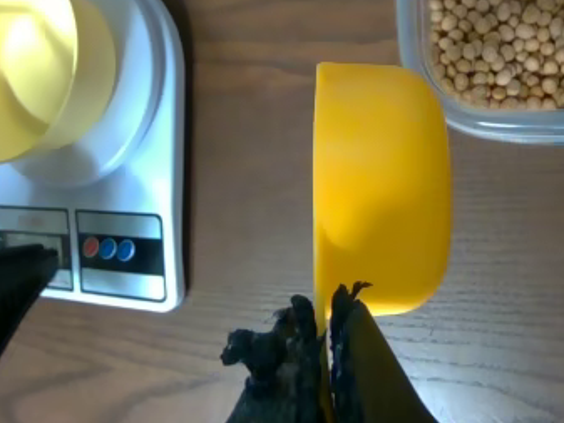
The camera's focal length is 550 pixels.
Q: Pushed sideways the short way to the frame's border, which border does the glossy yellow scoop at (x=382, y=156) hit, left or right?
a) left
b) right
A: b)
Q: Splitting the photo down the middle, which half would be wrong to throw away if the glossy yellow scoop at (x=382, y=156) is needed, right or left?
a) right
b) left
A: a)
